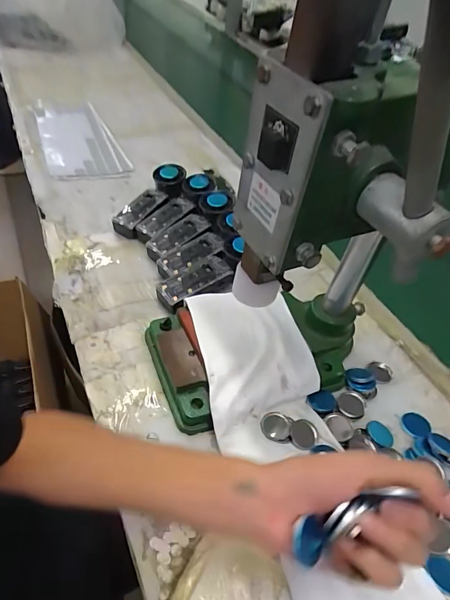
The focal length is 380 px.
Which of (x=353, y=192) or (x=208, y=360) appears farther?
(x=208, y=360)

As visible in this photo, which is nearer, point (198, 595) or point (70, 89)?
point (198, 595)

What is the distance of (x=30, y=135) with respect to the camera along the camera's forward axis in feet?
2.84

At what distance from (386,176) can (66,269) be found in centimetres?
45.5

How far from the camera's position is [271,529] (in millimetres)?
225

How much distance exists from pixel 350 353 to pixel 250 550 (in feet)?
0.93

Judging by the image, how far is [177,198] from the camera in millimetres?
658

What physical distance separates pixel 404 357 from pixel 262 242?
0.30 meters

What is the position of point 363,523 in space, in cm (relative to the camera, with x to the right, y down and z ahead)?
(8.2, 13.4, 21.7)

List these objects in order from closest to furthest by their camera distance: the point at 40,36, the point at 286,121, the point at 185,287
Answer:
the point at 286,121, the point at 185,287, the point at 40,36

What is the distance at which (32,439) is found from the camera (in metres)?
0.29

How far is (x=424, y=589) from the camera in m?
0.30

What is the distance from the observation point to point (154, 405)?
415 mm

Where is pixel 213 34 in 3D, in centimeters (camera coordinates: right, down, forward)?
(-6.6, -110.2, 179.3)

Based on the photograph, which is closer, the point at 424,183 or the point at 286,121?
the point at 424,183

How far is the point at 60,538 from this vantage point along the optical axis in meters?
0.38

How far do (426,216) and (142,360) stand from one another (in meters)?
0.33

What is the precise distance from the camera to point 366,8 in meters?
0.23

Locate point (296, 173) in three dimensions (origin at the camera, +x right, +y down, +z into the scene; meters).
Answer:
(0.044, -0.078, 0.264)

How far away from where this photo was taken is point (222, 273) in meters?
0.54

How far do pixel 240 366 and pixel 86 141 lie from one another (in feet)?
2.27

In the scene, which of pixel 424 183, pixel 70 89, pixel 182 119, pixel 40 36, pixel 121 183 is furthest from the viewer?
pixel 40 36
